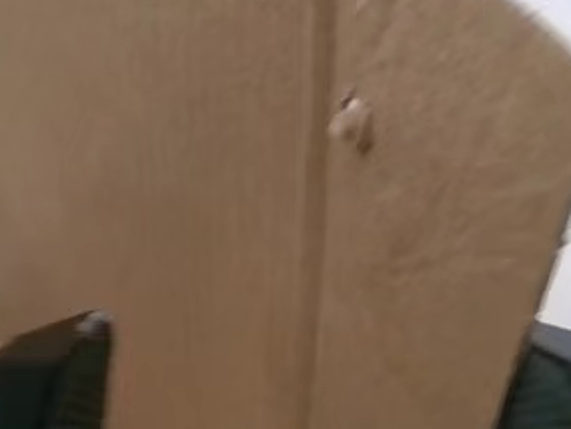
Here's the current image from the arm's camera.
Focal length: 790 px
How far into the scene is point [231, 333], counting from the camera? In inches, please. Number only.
5.4
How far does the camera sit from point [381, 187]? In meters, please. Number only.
0.092
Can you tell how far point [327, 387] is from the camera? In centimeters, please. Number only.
11.6
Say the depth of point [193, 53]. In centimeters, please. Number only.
11.4
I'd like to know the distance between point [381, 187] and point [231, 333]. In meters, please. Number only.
0.055
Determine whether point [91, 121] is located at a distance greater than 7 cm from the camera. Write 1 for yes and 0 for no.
1
